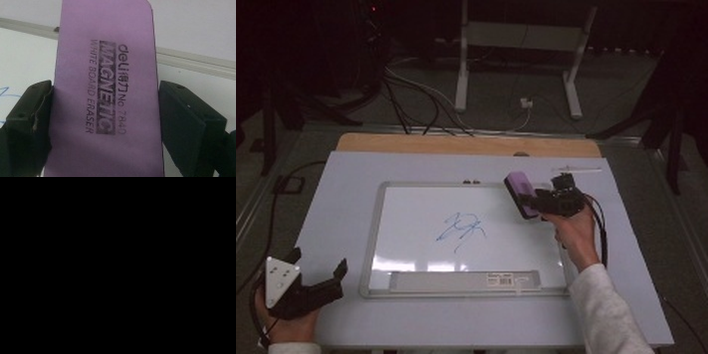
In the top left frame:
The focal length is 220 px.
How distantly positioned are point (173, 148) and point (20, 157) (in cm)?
5.8

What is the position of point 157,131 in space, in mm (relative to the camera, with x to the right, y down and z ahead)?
(16, 18, 92)

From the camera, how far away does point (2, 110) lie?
0.218 meters

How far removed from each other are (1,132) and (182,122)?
62 mm

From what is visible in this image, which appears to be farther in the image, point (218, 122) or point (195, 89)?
point (195, 89)

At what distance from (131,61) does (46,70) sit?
0.527 ft

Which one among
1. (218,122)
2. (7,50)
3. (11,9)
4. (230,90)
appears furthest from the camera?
(11,9)

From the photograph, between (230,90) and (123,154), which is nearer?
(123,154)

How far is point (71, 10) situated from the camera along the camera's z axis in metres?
0.106

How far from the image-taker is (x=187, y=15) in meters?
0.250

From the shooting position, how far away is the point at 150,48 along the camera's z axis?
103mm

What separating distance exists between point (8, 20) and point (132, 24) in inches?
10.36

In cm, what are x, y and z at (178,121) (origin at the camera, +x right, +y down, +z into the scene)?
(2.2, 1.2, 8.5)

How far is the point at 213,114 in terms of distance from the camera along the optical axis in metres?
0.075

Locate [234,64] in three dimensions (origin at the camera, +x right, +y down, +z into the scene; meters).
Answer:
(0.096, -0.021, 0.198)

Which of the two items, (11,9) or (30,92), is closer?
(30,92)

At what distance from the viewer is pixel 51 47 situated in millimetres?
251

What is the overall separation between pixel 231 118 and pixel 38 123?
15.3cm

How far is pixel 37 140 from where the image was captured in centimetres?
7.1

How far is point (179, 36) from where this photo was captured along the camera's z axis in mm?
237

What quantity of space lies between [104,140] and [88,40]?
46mm

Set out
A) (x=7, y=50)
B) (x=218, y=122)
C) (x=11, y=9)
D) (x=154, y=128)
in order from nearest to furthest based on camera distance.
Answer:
(x=218, y=122) < (x=154, y=128) < (x=7, y=50) < (x=11, y=9)

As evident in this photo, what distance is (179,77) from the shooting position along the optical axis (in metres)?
0.200
